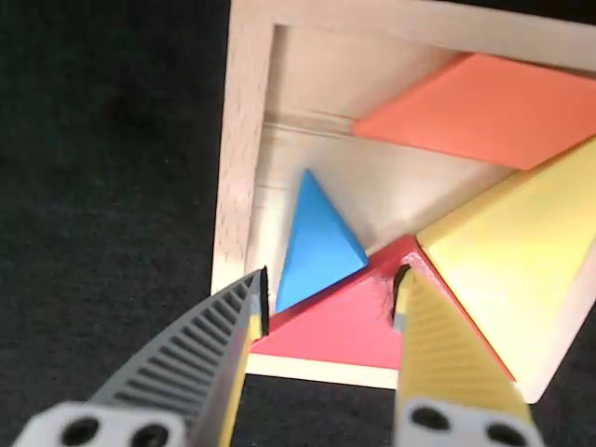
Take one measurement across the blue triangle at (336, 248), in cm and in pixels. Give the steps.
Actual size ≈ 2.4 cm
Endpoints: (288, 239), (366, 255)
Size in the image = √((366 - 288)² + (255 - 239)²) = 80 px
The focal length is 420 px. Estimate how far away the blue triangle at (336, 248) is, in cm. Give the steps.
Depth = focal length × actual size / size in the image = 420 × 2.4 / 80 = 12.6 cm
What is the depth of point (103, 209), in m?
0.130
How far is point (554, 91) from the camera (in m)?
0.104
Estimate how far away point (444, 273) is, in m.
0.127
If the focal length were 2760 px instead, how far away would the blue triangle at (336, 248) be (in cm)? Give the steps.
Depth = focal length × actual size / size in the image = 2760 × 2.4 / 80 = 82.8 cm
